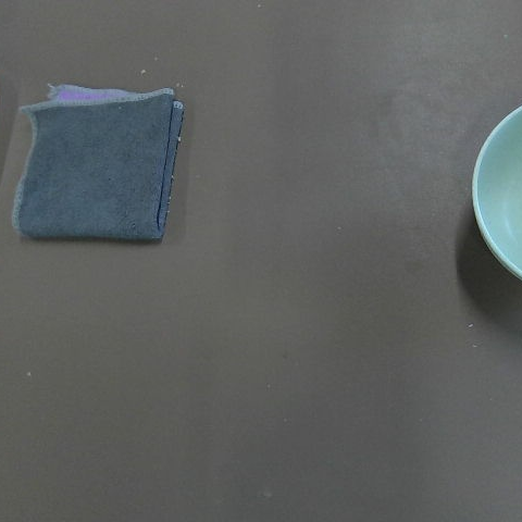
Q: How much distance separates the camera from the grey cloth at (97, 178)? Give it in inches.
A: From where the picture was taken, the grey cloth at (97, 178) is about 15.9 in away.
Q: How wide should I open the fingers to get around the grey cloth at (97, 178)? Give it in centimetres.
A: The real-world width of the grey cloth at (97, 178) is close to 12.5 cm.
